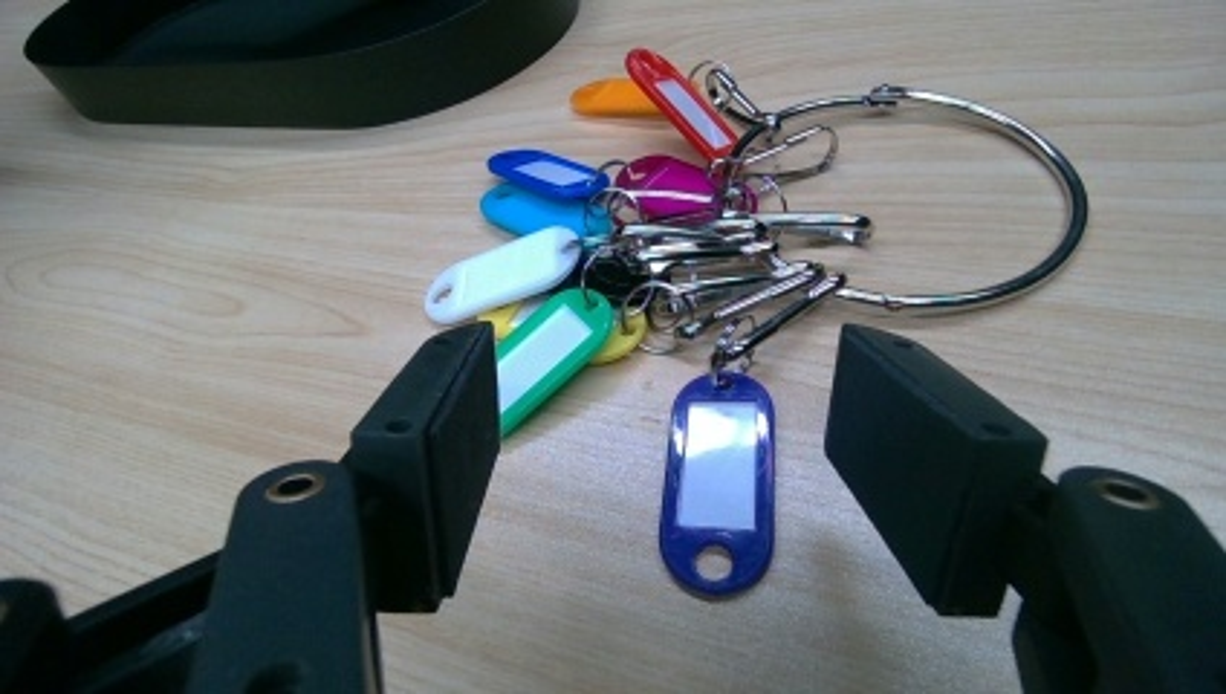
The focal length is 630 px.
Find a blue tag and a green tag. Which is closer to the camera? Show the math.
Blue tag: at (718, 513), depth ≈ 12.0 cm
Green tag: at (547, 351), depth ≈ 14.6 cm
Depths: 12.0 < 14.6
Answer: blue tag
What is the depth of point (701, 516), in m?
0.12
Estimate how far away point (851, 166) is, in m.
0.18
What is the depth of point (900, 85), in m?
0.20
